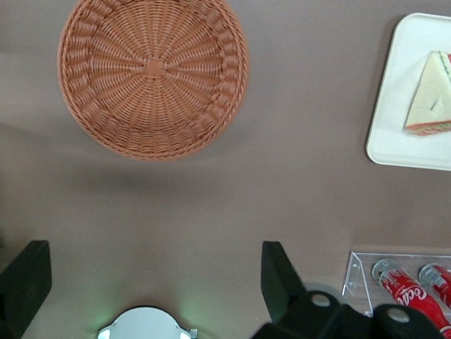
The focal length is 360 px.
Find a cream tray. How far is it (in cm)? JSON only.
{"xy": [415, 141], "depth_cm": 65.4}
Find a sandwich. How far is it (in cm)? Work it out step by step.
Location: (441, 94)
Edges: (431, 53), (444, 131)
Size in pixels = √((444 − 431)² + (131 − 53)²) = 79 px
Physical size ≈ 14.1 cm
Depth = focal length × physical size / size in pixels = 360 × 14.1 / 79 = 64.3 cm
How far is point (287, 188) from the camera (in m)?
0.670
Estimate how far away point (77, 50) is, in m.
0.561
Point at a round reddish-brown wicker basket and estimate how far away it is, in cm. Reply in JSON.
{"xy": [154, 61], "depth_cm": 59.2}
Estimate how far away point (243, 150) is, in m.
0.649
